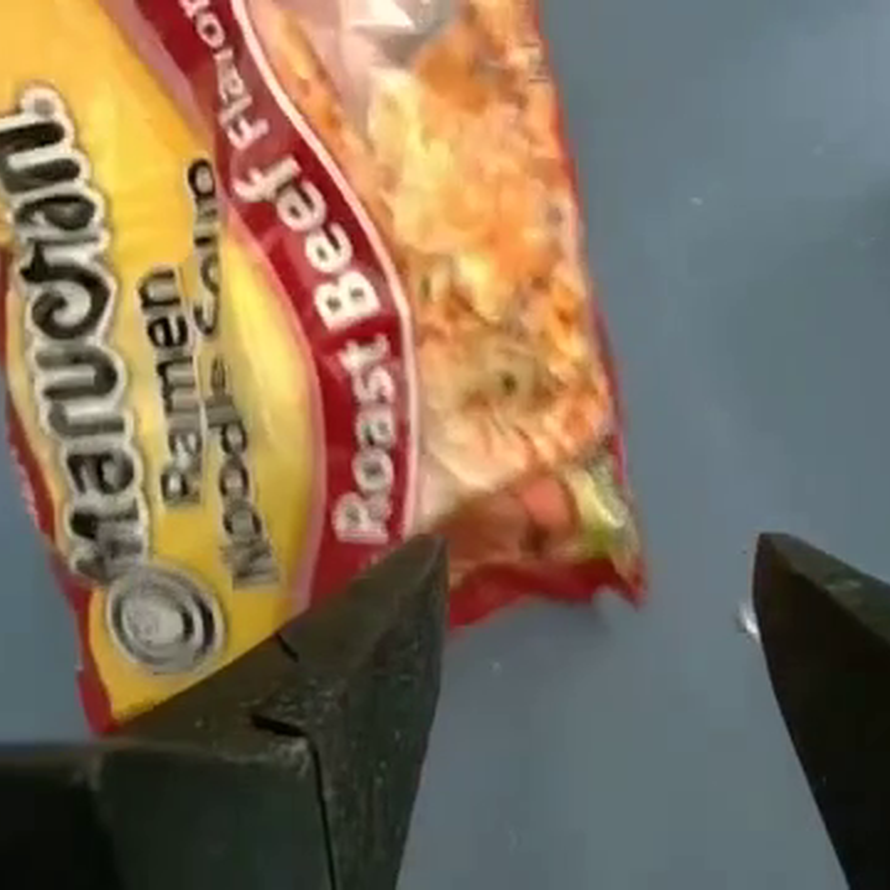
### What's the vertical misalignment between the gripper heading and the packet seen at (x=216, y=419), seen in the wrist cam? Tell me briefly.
Around 1.9 cm up, I think.

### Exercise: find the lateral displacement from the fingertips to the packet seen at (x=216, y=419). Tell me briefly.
Roughly 5.7 cm left for the packet seen at (x=216, y=419).

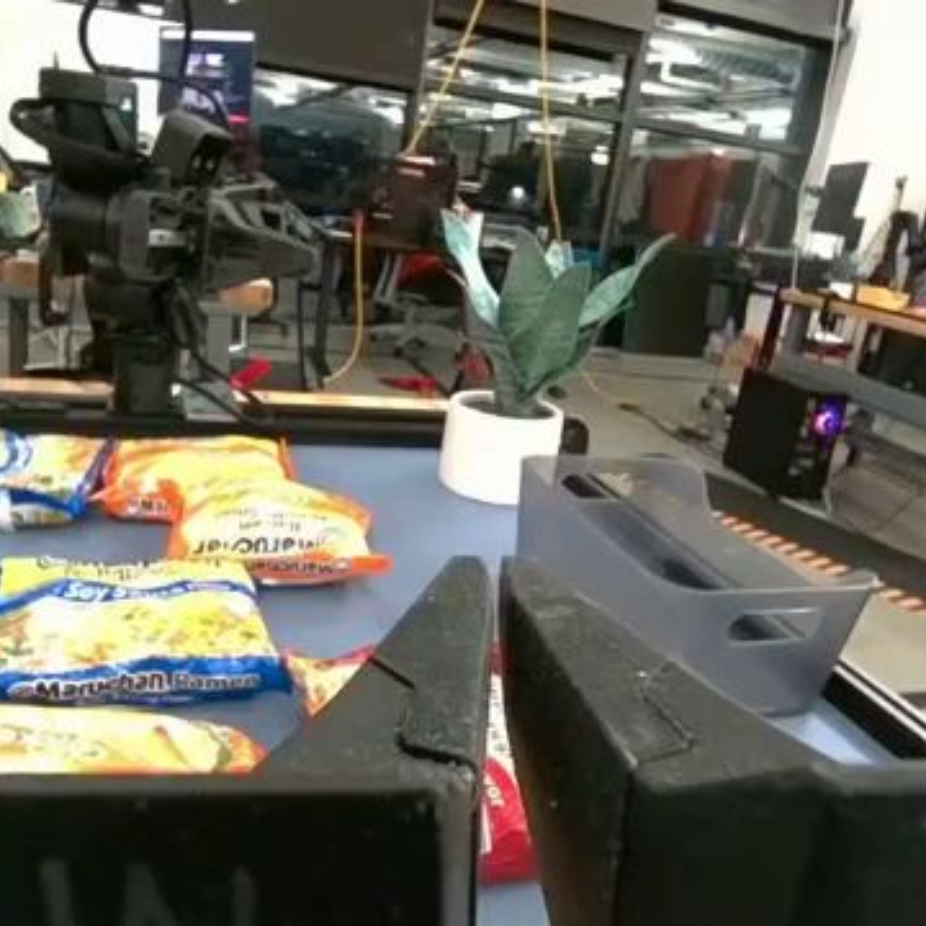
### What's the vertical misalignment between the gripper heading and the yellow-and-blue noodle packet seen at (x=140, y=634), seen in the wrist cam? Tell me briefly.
Around 15.5 cm down, I think.

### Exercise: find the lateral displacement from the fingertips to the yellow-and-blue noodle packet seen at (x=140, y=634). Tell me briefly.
Roughly 14.3 cm left for the yellow-and-blue noodle packet seen at (x=140, y=634).

